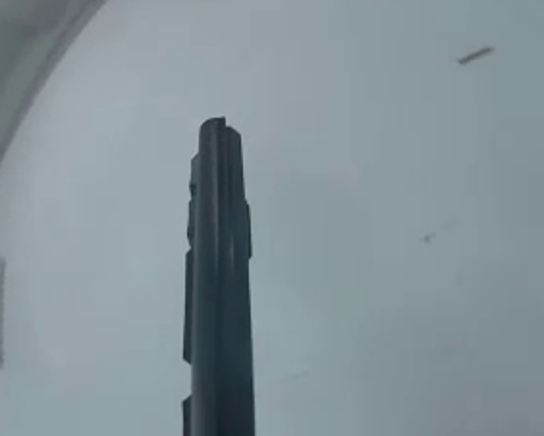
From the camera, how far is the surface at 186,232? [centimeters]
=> 73.9 cm
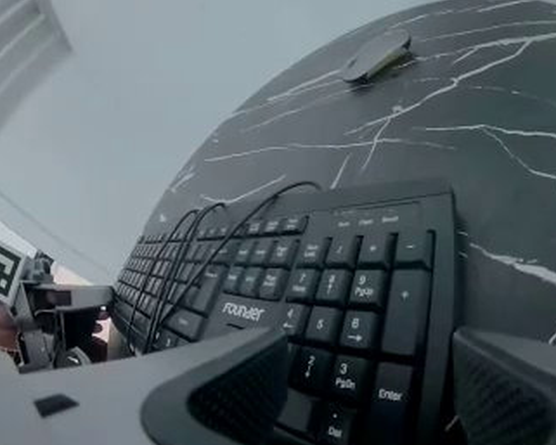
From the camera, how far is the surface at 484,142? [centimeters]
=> 12.6 cm
